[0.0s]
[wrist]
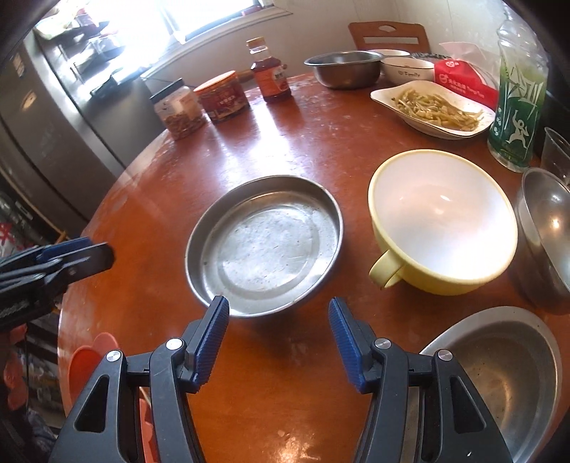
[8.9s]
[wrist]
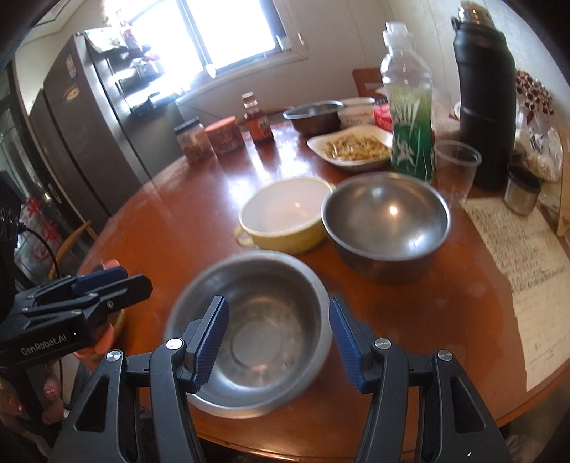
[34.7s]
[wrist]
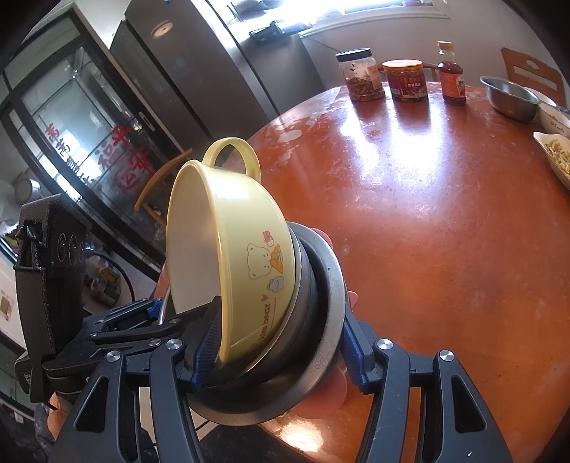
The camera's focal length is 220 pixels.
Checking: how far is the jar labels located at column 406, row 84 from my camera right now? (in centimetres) Around 33.2 cm.
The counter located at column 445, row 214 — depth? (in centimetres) Around 19.2 cm.
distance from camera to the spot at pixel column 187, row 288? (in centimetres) Around 15.8 cm.
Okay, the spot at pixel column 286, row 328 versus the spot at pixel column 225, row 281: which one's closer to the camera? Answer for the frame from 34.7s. The spot at pixel column 225, row 281.
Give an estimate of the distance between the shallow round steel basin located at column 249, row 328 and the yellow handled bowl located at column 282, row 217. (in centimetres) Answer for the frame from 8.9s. Around 15.2 cm.
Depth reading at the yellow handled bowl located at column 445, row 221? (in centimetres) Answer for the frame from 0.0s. Around 14.1 cm.
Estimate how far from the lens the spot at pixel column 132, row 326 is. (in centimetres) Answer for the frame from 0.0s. Around 19.3 cm.
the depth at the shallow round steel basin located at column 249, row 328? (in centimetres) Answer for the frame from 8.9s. Around 20.1 cm.
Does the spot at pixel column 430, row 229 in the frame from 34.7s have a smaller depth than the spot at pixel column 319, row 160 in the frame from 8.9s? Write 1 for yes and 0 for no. 1
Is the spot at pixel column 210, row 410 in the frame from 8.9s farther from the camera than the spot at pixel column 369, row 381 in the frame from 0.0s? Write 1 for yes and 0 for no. 1
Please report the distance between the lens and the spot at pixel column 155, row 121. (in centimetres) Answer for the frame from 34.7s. Around 126.5 cm.
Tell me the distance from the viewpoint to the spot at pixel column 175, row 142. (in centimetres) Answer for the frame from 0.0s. Around 46.1 cm.
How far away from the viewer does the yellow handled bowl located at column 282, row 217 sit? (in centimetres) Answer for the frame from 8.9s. Around 29.3 cm.
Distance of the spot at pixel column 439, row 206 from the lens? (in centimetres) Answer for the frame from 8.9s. Around 16.0 cm.
